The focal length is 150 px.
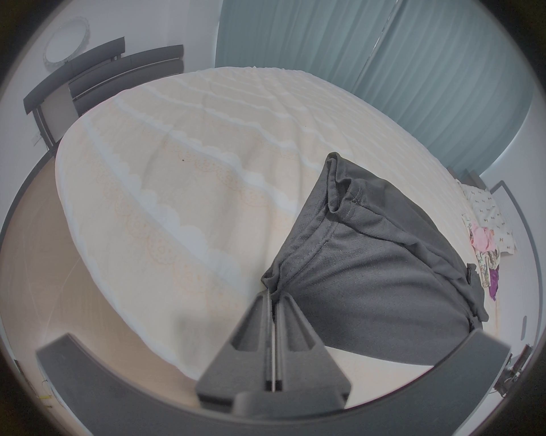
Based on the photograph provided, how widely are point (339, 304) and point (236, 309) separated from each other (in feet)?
0.243

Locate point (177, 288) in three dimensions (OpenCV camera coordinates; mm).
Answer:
(-57, 43, 75)

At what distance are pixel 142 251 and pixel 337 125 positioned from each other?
371 millimetres

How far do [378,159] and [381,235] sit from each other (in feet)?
0.663

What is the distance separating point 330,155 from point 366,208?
0.291 feet

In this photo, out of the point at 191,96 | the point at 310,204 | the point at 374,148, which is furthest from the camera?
the point at 374,148

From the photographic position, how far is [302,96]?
0.340 meters

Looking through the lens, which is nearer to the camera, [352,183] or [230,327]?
[230,327]

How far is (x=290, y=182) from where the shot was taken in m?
0.145

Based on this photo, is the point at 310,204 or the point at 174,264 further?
the point at 310,204

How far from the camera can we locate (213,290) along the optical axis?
8.1 cm

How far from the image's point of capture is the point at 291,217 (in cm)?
12.4

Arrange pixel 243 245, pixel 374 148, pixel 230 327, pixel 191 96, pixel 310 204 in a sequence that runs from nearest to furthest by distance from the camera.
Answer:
pixel 230 327 < pixel 243 245 < pixel 310 204 < pixel 191 96 < pixel 374 148

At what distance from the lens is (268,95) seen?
0.922 feet

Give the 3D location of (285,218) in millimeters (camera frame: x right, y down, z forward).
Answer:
(11, 0, 122)

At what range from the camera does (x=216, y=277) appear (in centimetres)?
8.5

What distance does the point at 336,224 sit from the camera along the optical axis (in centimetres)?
12.8

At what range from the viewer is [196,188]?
4.50 inches

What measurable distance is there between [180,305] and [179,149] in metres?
0.148

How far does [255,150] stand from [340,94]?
79.5 cm

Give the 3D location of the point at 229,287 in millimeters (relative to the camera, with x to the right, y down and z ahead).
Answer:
(-26, 43, 84)

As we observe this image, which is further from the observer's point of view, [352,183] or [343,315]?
[352,183]

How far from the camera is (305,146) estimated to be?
19.0 cm
